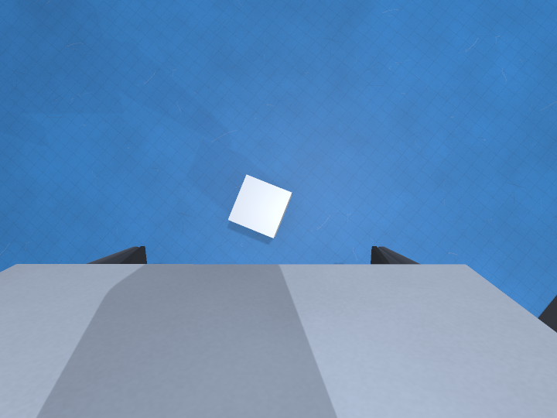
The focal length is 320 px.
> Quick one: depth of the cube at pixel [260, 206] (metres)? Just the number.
0.195
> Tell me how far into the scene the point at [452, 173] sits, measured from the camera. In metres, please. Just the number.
0.222
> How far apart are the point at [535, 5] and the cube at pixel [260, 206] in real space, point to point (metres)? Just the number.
0.237
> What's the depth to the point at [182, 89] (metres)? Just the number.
0.231
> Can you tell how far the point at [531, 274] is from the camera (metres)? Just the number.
0.217
